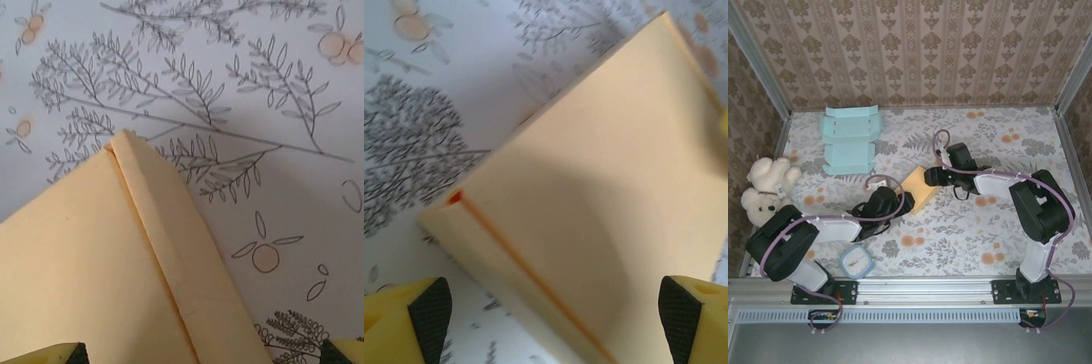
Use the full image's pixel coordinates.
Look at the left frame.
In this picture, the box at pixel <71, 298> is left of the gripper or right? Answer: left
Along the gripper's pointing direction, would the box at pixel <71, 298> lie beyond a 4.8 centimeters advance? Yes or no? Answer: no
